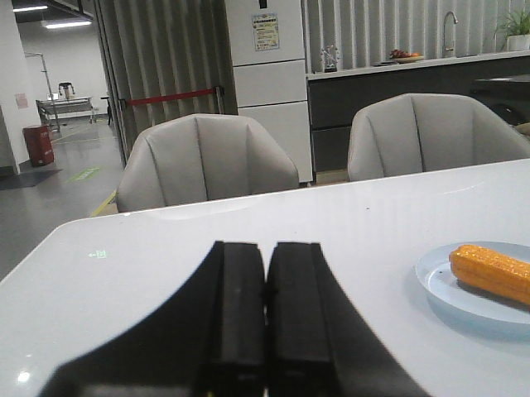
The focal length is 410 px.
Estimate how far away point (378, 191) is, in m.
0.855
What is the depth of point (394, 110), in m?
1.134
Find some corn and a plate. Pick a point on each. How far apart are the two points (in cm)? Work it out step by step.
Corn: at (483, 268), depth ≈ 45.5 cm
Plate: at (475, 305), depth ≈ 44.7 cm
Offset across the image ≈ 4.1 cm
Depth offset = 45.5 - 44.7 = 0.8 cm
Distance = √(offset across the image² + depth offset²) = √(4.1² + 0.8²) = 4.2 cm
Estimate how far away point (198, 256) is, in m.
0.641
